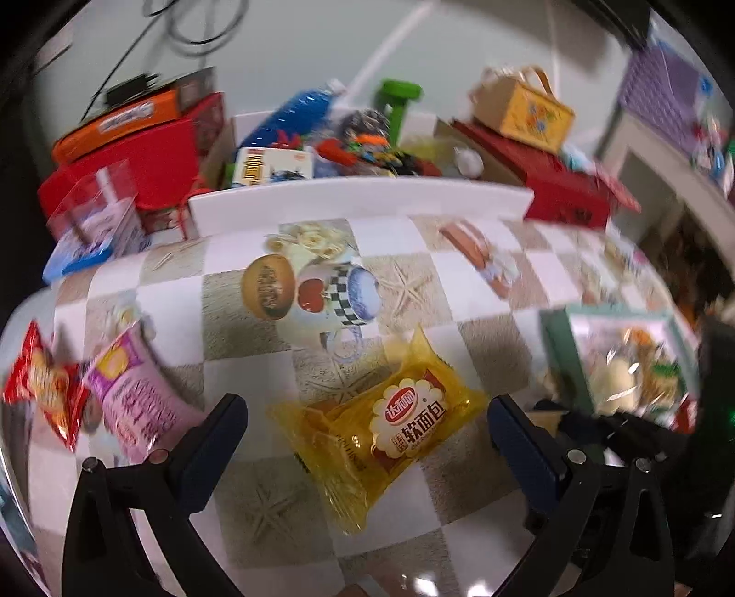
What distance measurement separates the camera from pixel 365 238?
0.23 metres

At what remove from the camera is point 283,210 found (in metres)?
0.24

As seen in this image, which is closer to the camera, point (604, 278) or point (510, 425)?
point (510, 425)

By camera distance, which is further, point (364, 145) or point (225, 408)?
point (364, 145)

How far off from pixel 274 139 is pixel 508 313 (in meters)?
0.41

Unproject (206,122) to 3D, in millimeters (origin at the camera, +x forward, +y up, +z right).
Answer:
(279, 271, -224)

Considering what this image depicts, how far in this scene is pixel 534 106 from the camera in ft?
1.21

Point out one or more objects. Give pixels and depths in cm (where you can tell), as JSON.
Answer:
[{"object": "pink packet", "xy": [133, 404], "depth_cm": 10.7}, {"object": "yellow bread packet", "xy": [390, 432], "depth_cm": 11.5}, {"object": "red packet", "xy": [42, 391]}]

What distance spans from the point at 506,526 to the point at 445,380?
111 millimetres

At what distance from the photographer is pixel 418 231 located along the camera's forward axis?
9.73 inches

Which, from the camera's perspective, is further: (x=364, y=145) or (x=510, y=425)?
(x=364, y=145)

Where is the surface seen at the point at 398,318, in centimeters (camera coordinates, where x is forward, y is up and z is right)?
(20.2, -0.2, 2.4)

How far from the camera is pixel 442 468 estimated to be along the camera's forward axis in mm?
148

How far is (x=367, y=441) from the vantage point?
0.11 meters

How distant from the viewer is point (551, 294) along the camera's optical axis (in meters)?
0.25

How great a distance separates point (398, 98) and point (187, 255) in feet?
1.43

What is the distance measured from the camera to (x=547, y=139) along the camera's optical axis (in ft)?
1.43

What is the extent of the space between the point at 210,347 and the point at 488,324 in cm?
20.7
